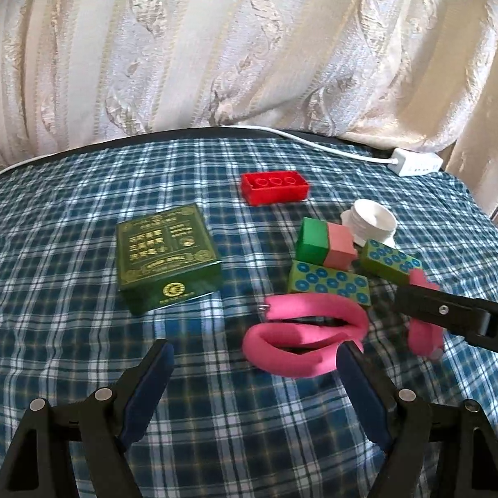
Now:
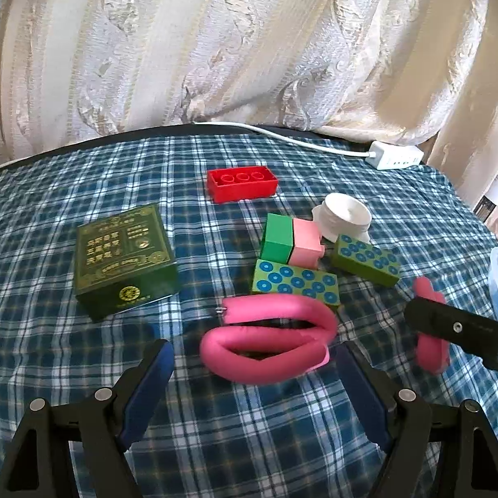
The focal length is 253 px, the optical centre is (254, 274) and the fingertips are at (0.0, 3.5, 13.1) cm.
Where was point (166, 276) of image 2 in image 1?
[206, 274]
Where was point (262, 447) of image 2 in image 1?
[298, 437]
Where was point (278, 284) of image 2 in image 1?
[315, 284]
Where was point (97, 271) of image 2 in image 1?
[142, 267]
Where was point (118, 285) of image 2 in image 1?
[164, 281]
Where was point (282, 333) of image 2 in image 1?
[319, 330]
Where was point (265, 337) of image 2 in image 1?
[303, 334]
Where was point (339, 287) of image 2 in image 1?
[369, 289]
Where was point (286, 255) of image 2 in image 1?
[321, 257]
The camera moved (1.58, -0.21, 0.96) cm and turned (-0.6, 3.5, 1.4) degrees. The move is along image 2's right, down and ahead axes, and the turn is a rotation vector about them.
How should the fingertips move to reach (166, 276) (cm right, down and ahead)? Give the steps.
Match in image 1: (206, 274)
Lens distortion: too large to triangulate
Depth by eye ≈ 14.4 cm
Right of the camera ≈ -5.2 cm
Down from the camera ≈ 0.1 cm
From the fingertips = (right, down, depth) − fingertips = (-5.2, 0.1, 14.4) − (0.0, 3.5, 13.1) = (-5.2, -3.4, 1.3) cm
If I closed now, would that point be between the fingertips? no
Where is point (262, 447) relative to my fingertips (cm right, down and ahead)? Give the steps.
Match in image 1: (298, 437)
Lens distortion: too large to triangulate
Depth by eye ≈ 11.1 cm
Right of the camera ≈ 0.4 cm
Down from the camera ≈ 9.1 cm
From the fingertips = (right, down, depth) − fingertips = (0.4, 9.1, 11.1) − (0.0, 3.5, 13.1) = (0.4, 5.6, -2.0) cm
If I closed now, would that point be between the fingertips? no
